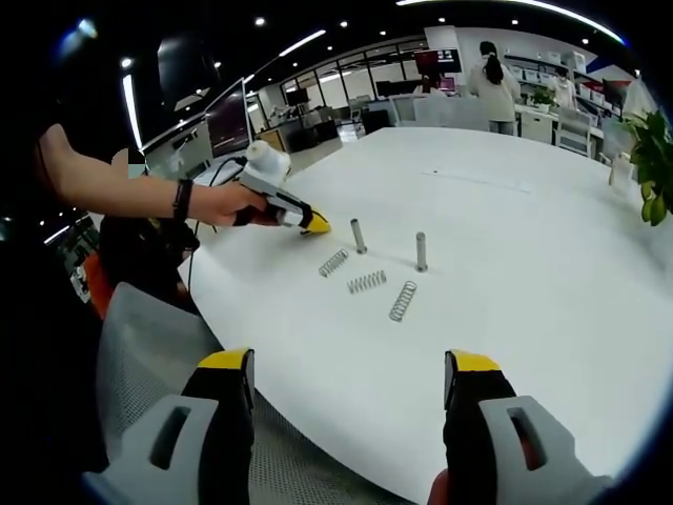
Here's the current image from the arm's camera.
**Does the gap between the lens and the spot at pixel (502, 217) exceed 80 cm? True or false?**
False.

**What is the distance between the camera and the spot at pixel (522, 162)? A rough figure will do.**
48 cm.

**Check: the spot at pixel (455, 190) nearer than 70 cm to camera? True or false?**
True.

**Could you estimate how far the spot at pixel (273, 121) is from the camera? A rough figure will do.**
Roughly 457 cm.

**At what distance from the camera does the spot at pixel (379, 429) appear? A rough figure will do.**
I'd say 16 cm.

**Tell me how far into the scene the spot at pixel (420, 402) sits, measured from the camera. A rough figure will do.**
Roughly 17 cm from the viewpoint.

